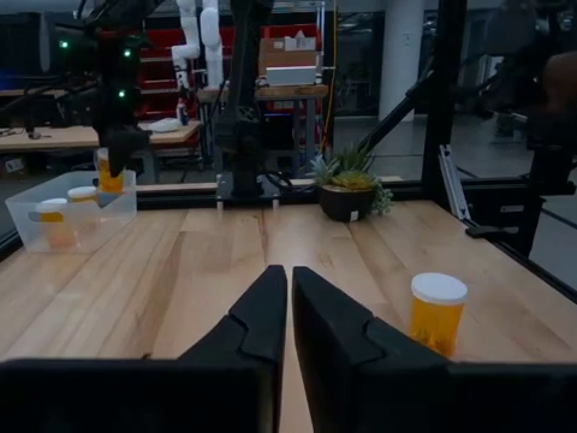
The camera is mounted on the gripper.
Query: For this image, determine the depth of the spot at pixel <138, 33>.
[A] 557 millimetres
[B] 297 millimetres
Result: A
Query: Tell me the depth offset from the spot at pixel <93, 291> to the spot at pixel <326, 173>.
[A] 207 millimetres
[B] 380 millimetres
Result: A
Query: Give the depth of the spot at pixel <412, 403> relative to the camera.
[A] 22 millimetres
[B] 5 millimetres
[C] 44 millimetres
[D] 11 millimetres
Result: C
